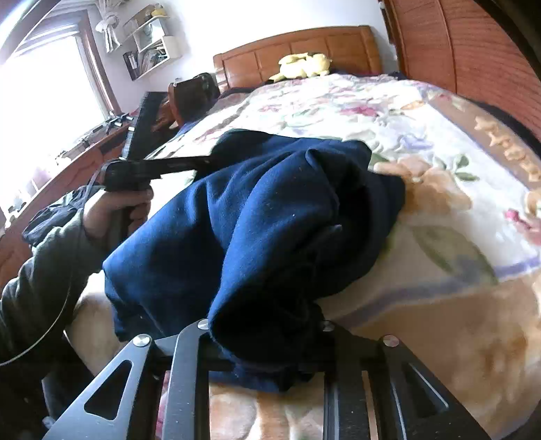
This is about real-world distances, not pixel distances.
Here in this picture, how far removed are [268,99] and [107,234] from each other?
1179 mm

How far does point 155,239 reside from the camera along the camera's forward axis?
0.114 metres

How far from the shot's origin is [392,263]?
146mm

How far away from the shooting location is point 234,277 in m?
0.068

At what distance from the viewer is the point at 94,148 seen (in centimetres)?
95.8

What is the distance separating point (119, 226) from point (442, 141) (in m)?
0.515

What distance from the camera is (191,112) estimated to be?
4.279 feet

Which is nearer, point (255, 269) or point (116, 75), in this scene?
point (255, 269)

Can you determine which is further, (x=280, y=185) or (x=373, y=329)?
(x=373, y=329)

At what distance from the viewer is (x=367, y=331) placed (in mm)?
117

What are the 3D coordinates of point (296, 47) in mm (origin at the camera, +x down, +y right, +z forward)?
(-1415, 213, 1320)

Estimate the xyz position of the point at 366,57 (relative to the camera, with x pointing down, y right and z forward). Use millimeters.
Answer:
(-1317, 773, 1228)

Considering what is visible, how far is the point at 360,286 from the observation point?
140mm

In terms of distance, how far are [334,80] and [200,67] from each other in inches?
51.80

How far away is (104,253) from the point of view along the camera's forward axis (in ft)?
0.584

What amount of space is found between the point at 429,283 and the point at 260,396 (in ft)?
0.467

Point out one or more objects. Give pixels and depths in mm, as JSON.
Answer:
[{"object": "yellow plush toy", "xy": [303, 66], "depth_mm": 1219}]

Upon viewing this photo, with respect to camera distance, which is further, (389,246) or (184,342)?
(389,246)
